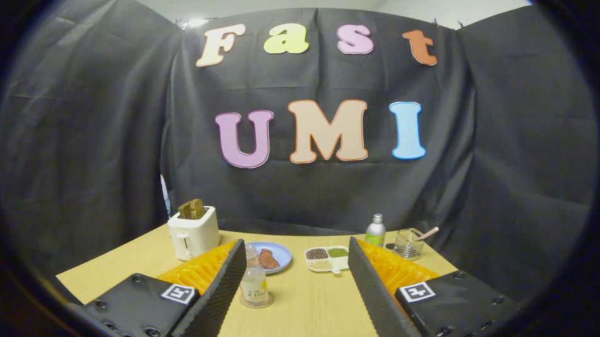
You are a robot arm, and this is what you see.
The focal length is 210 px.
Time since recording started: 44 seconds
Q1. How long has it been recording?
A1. 44 seconds

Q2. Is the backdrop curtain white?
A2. No, it's black.

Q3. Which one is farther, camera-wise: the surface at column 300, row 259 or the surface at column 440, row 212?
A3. The surface at column 440, row 212

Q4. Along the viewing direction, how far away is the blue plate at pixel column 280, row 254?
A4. About 61.8 centimeters

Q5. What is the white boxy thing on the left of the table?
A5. A toaster

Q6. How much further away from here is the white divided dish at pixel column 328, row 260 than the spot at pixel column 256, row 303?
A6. About 21.6 centimeters

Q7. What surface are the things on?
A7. They are on a light wooden table.

